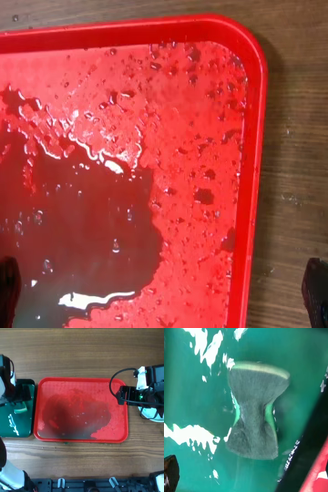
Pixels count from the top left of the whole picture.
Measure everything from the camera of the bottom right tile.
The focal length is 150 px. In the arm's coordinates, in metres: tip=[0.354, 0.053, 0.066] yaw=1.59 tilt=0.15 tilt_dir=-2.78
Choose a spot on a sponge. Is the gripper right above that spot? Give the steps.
Sponge: at (255, 414)
Spot straight below the gripper: (254, 432)
Error right in the image ≈ 0.000 m
Error up in the image ≈ 0.018 m
Image right, in the arm's axes = (cos(yaw), sin(yaw)) = (cos(1.59), sin(1.59)) = (-0.019, 1.000)
Image up, in the arm's axes = (-sin(yaw), cos(yaw)) = (-1.000, -0.019)
Move = error right × image right + error up × image up = 0.000 × (-0.019, 1.000) + 0.018 × (-1.000, -0.019) = (-0.018, 0.000) m
New position = tip + move = (0.354, 0.053) + (-0.018, 0.000) = (0.336, 0.053) m
Length of the move = √((-0.018)² + 0.000²) = 0.018 m
Lined up (within 0.02 m)? 0.018 < 0.02, so yes
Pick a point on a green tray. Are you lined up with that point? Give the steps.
Green tray: at (189, 396)
Spot straight below the gripper: (254, 432)
Error right in the image ≈ -0.074 m
Error up in the image ≈ 0.025 m
Image right, in the arm's axes = (cos(yaw), sin(yaw)) = (cos(1.59), sin(1.59)) = (-0.019, 1.000)
Image up, in the arm's axes = (-sin(yaw), cos(yaw)) = (-1.000, -0.019)
Move = error right × image right + error up × image up = -0.074 × (-0.019, 1.000) + 0.025 × (-1.000, -0.019) = (-0.024, -0.074) m
New position = tip + move = (0.354, 0.053) + (-0.024, -0.074) = (0.330, -0.021) m
Length of the move = √((-0.024)² + (-0.074)²) = 0.078 m
Lined up (within 0.02 m)? 0.078 ≥ 0.02, so no
